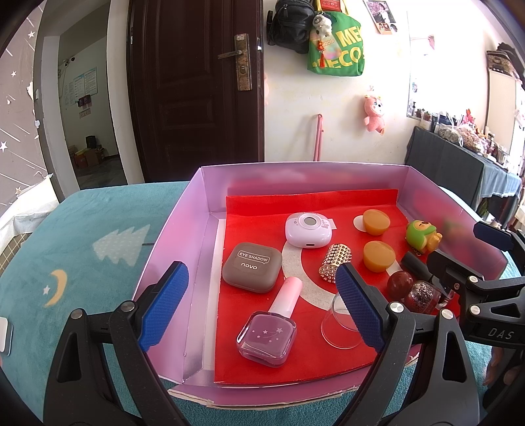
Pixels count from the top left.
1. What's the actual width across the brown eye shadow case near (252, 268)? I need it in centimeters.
4.7 centimeters.
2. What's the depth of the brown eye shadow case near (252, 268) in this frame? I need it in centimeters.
16.9 centimeters.
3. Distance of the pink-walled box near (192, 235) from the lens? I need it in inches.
7.6 inches.
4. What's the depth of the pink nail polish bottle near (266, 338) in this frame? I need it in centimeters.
11.2 centimeters.
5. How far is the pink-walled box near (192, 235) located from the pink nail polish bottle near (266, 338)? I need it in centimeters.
12.4 centimeters.
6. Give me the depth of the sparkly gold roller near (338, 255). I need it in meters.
0.171 meters.
